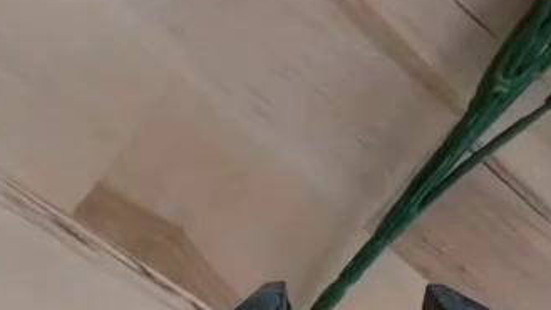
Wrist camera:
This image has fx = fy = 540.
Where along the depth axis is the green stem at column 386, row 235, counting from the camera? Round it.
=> about 15cm
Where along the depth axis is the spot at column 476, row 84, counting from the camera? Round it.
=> about 15cm
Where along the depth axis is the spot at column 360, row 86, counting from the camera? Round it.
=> about 14cm
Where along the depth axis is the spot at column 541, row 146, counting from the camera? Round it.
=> about 16cm
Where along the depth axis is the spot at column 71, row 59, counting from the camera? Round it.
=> about 13cm
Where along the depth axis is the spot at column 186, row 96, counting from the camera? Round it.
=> about 14cm
